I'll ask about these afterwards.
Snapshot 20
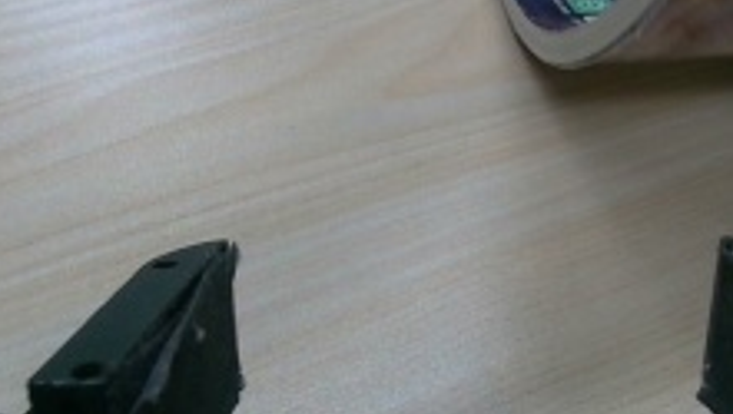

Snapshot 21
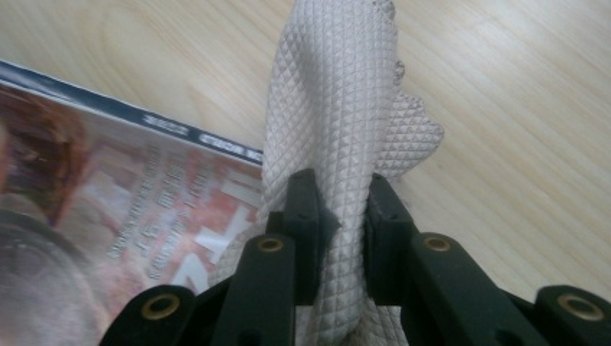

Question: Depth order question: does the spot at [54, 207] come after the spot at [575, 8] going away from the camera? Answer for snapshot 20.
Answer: no

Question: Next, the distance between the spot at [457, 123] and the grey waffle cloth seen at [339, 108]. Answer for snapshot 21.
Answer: about 10.0 cm

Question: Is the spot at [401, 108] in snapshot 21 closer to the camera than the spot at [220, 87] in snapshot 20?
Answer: yes

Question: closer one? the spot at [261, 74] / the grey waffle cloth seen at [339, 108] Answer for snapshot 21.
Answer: the grey waffle cloth seen at [339, 108]

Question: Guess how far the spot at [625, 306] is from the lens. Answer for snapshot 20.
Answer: about 15.3 cm

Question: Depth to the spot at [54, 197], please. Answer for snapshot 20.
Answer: about 16.5 cm

